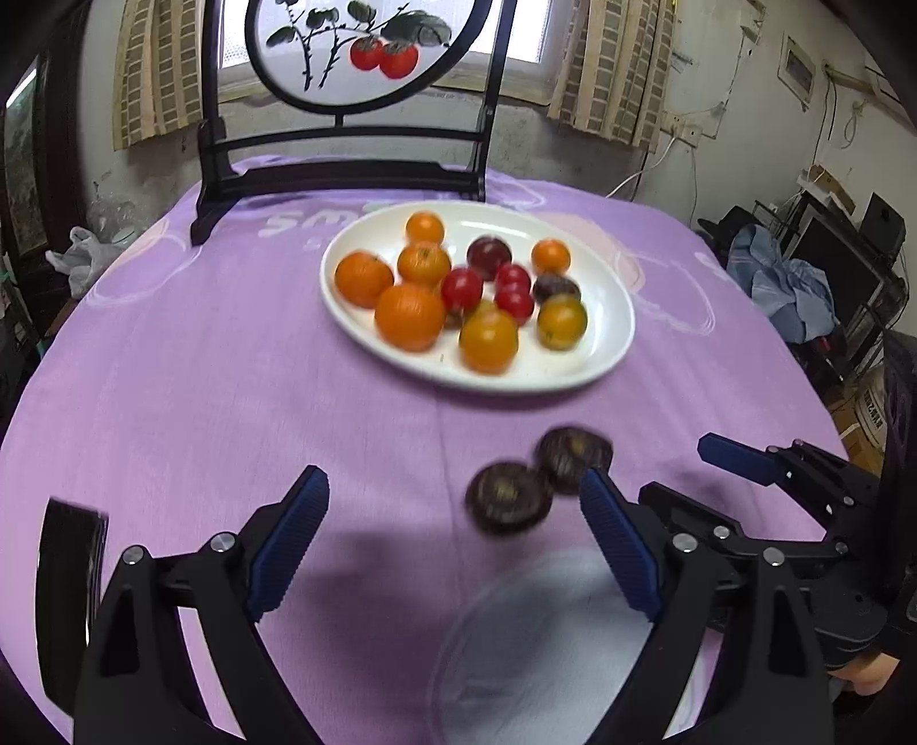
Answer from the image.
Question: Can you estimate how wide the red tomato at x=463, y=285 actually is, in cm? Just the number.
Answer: 2.7

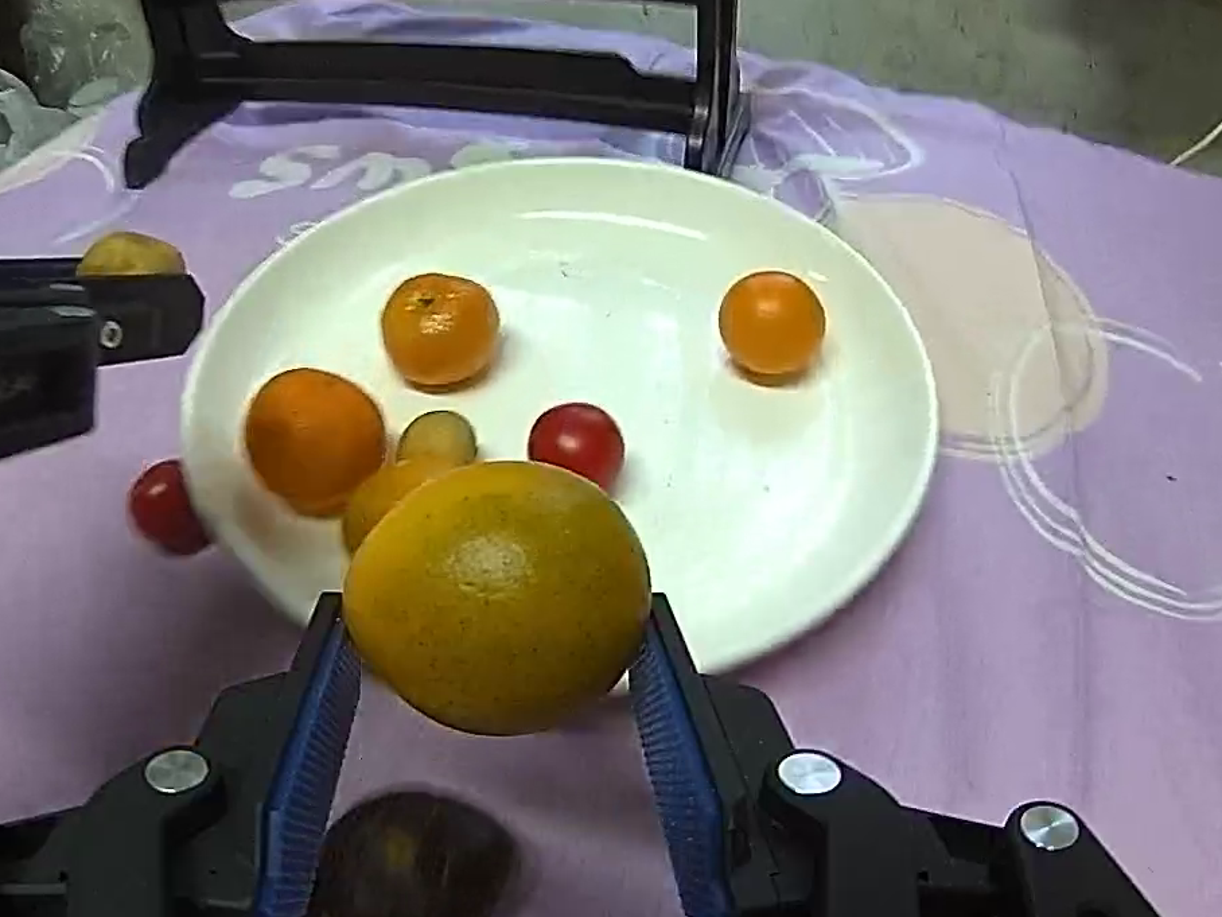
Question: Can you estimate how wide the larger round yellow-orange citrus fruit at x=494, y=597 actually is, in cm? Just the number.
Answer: 3.8

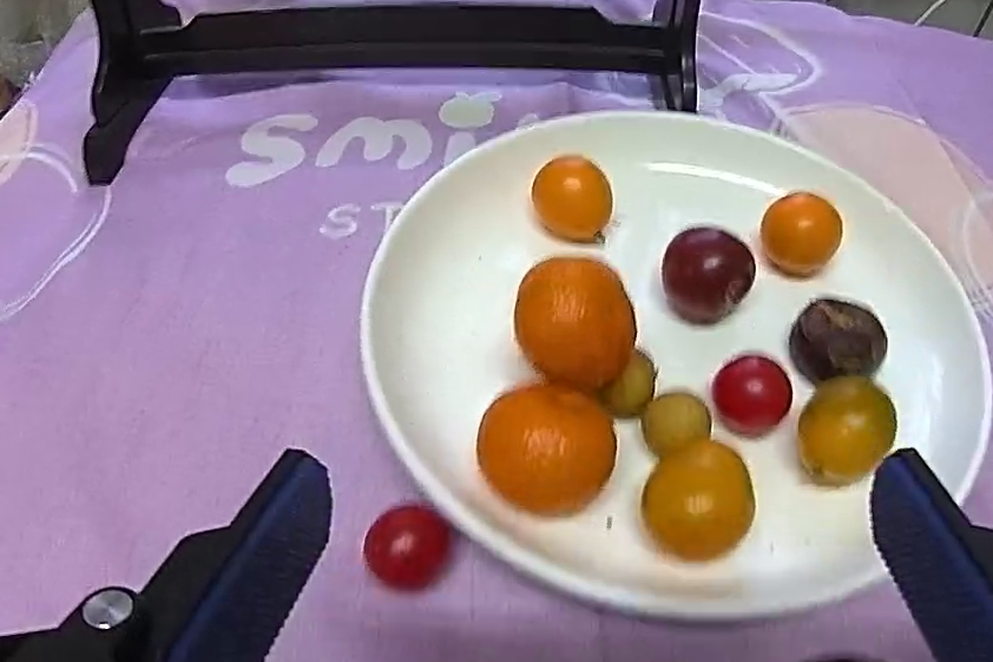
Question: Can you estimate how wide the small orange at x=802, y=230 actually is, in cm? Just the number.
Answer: 3.9

